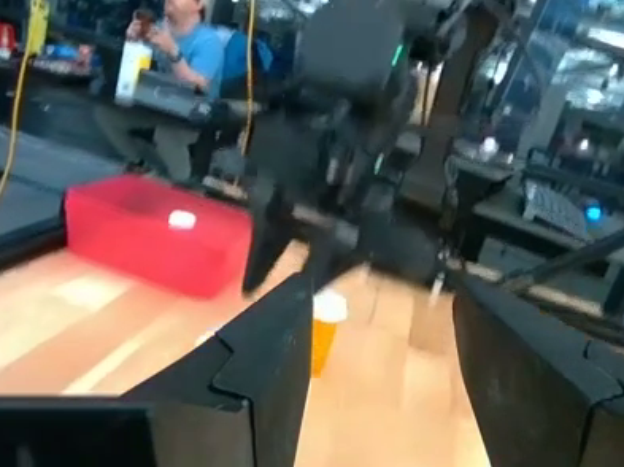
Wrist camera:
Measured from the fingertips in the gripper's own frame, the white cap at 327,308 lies 0.020 m to the left, 0.176 m down and 0.294 m forward.
